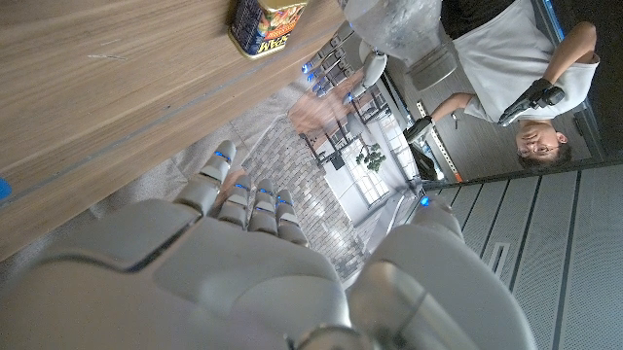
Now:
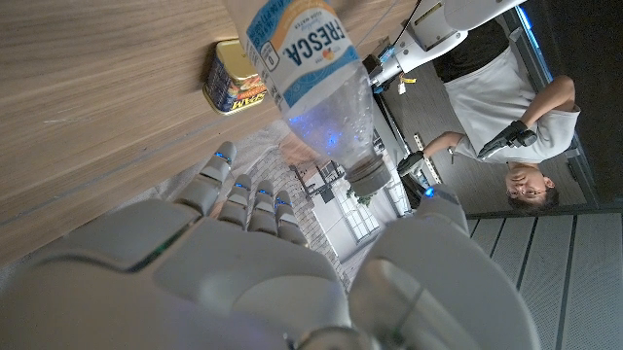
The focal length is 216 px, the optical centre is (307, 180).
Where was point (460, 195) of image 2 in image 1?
[464, 162]
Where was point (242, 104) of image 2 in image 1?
[268, 47]
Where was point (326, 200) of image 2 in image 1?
[337, 167]
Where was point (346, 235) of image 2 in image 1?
[357, 201]
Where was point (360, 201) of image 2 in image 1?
[370, 167]
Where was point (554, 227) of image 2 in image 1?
[557, 186]
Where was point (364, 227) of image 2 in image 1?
[375, 193]
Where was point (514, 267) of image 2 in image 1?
[519, 225]
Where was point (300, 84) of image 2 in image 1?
out of view
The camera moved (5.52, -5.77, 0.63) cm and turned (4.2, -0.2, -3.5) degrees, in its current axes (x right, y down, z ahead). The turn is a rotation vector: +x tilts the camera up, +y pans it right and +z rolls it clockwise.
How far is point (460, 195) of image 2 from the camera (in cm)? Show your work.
Same point in image 1: (464, 162)
Lens distortion: small
Corrected for the turn = (464, 162) rotated by (-4.2, 0.2, 3.5) degrees = (465, 187)
Shift in y = 187 - 195 = -8 px, too small to triangulate
Depth by eye ≈ 203.2 cm
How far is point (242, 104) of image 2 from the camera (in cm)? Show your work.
Same point in image 1: (268, 47)
Lens distortion: small, but non-square pixels can throw off triangulation
Depth by eye ≈ 34.6 cm
